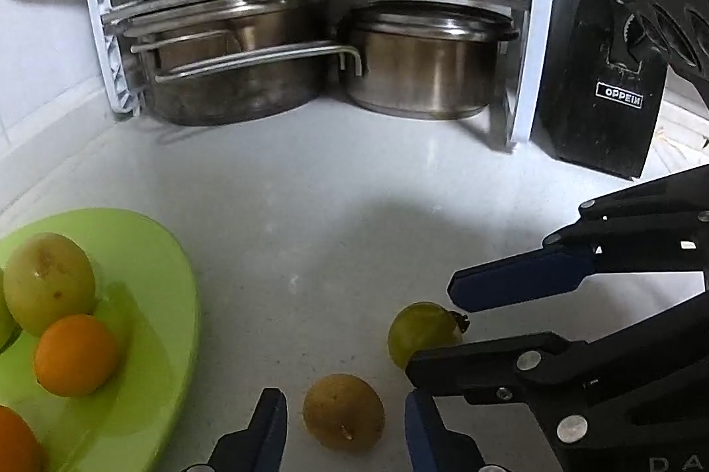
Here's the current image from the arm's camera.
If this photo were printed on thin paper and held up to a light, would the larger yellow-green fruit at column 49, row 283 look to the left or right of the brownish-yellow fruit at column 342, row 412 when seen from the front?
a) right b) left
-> b
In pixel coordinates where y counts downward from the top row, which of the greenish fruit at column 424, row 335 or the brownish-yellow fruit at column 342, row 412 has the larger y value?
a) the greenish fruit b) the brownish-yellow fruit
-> b
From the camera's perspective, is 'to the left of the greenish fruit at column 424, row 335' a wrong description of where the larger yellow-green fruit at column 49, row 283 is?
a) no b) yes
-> a
